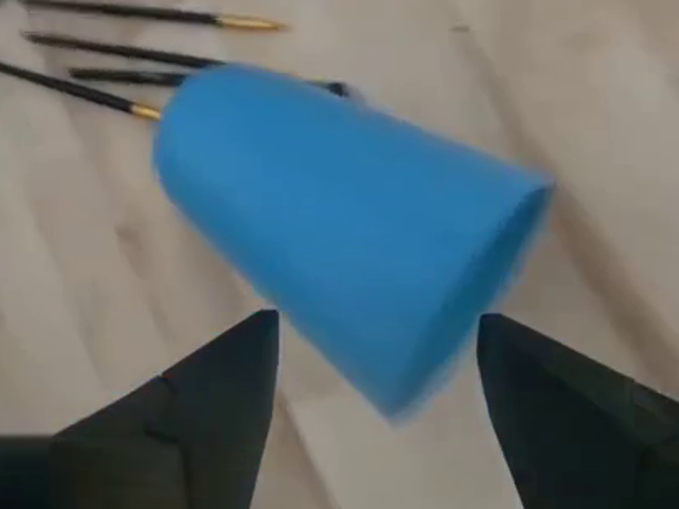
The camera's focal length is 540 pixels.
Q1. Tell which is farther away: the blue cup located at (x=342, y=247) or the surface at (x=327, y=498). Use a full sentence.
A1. Of the pair the blue cup located at (x=342, y=247) and the surface at (x=327, y=498), the one farther out is the surface at (x=327, y=498).

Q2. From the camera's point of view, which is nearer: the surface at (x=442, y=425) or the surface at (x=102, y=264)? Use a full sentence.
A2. Measured from the camera, the closer of the surface at (x=442, y=425) and the surface at (x=102, y=264) is the surface at (x=442, y=425).

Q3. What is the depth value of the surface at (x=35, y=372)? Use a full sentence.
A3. In camera coordinates, the surface at (x=35, y=372) has a depth of 28.5 cm.

